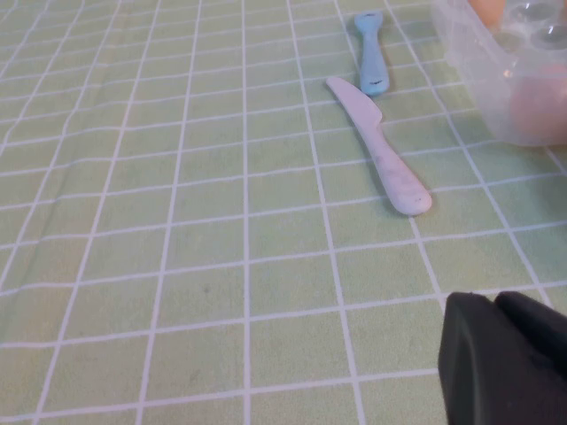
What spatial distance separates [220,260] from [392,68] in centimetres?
22.1

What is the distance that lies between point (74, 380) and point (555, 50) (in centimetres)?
39.3

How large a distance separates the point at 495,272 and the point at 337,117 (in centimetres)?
16.3

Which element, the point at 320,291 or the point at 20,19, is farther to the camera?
the point at 20,19

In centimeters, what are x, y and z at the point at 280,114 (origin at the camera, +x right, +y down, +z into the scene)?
(-0.4, -7.4, 38.6)

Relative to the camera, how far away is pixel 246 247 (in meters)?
0.290

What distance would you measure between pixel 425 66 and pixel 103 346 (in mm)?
302

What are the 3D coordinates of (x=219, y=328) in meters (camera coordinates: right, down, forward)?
(-0.031, 0.052, 0.253)

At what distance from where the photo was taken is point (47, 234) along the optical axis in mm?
321

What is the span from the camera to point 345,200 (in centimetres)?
30.8

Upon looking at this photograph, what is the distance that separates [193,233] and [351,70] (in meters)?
0.197

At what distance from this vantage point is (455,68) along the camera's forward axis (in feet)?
1.300

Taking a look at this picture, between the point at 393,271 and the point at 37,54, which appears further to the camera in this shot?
the point at 37,54

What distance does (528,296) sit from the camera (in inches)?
9.54

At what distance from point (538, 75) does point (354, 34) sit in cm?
20.6

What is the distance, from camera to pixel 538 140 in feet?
1.036

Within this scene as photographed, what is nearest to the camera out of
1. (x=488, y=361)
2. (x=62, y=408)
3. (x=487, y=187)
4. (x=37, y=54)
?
(x=488, y=361)

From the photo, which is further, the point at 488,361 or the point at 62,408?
the point at 62,408

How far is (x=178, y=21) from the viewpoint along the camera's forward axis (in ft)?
1.791

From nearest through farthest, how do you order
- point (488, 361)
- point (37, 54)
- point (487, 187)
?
point (488, 361) < point (487, 187) < point (37, 54)

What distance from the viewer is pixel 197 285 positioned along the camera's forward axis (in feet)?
0.901

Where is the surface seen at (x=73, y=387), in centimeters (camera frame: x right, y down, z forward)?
(-9.4, 7.5, 24.0)

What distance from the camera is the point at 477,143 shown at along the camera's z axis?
13.02 inches
